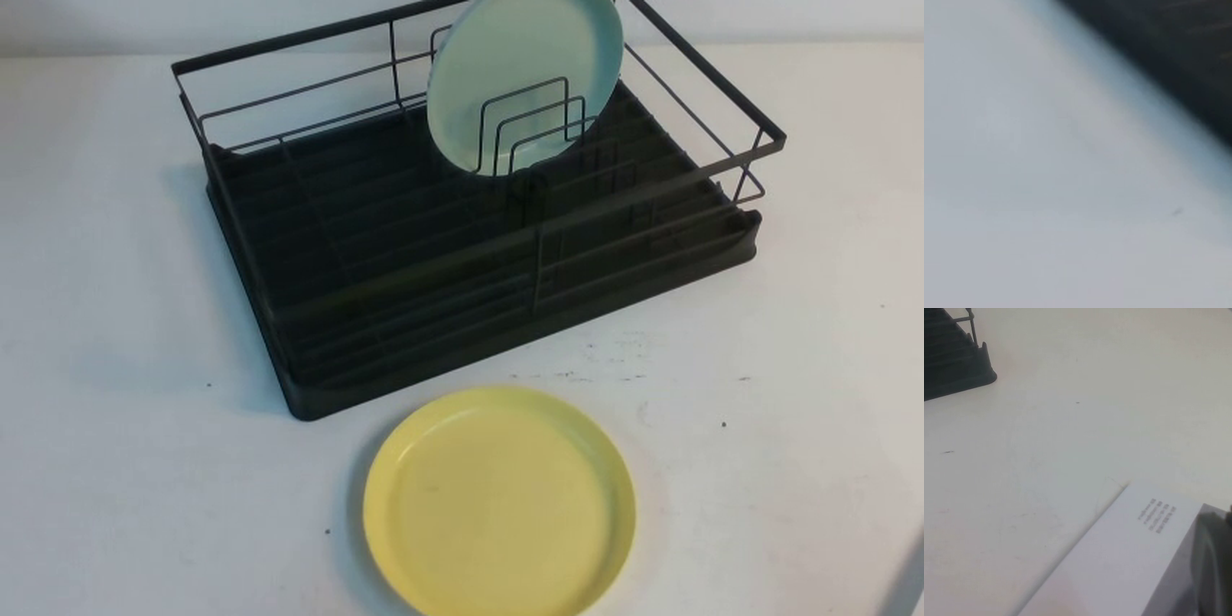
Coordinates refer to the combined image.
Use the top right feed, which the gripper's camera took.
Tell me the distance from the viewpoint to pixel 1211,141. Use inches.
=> Roughly 17.8in from the viewpoint.
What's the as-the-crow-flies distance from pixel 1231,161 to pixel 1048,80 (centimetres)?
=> approx 11.4cm
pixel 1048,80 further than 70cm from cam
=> No.
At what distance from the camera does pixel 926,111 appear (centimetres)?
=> 45.0cm from the camera.
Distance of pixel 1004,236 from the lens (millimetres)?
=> Looks like 376mm.
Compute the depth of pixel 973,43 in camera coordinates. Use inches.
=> About 20.3in.
